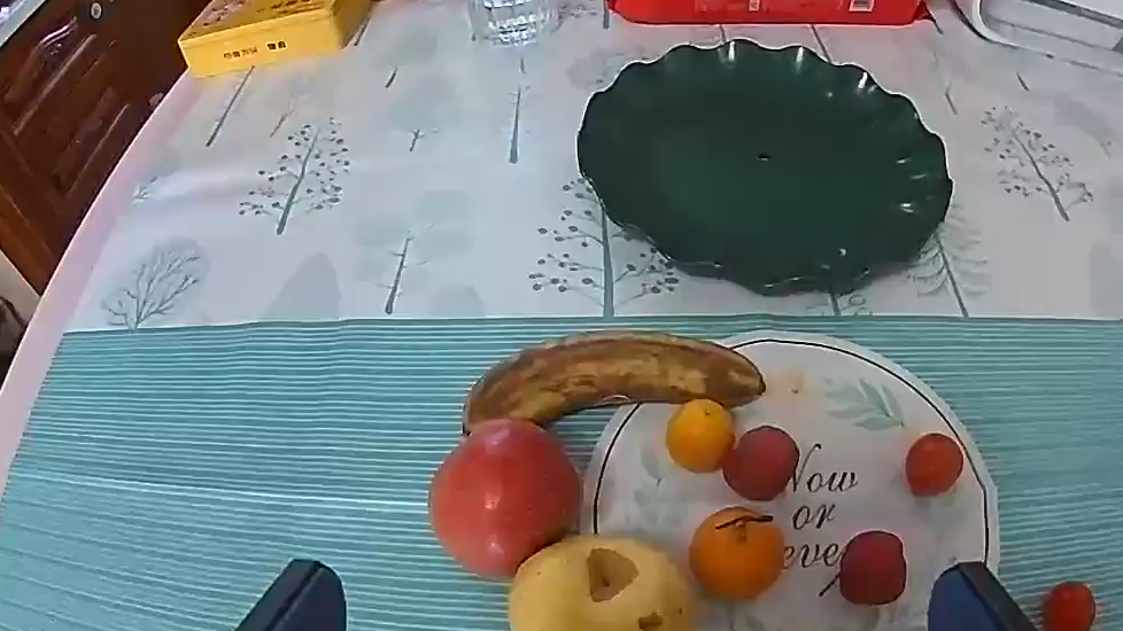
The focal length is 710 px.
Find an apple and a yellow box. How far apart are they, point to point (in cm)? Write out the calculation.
Apple: at (508, 490), depth ≈ 26.6 cm
Yellow box: at (303, 13), depth ≈ 53.1 cm
Difference across the image ≈ 44.3 cm
Depth difference = 53.1 - 26.6 = 26.5 cm
Straight-line distance = √(difference across the image² + depth difference²) = √(44.3² + 26.5²) = 51.6 cm
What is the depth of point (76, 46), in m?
1.055
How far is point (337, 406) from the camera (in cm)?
35.8
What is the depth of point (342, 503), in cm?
32.7
